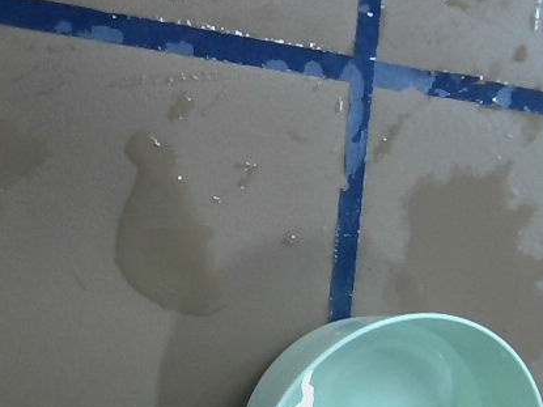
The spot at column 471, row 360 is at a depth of 23.0 cm.
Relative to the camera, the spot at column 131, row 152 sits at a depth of 21.1 cm.
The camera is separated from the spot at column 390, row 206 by 24.7 cm.
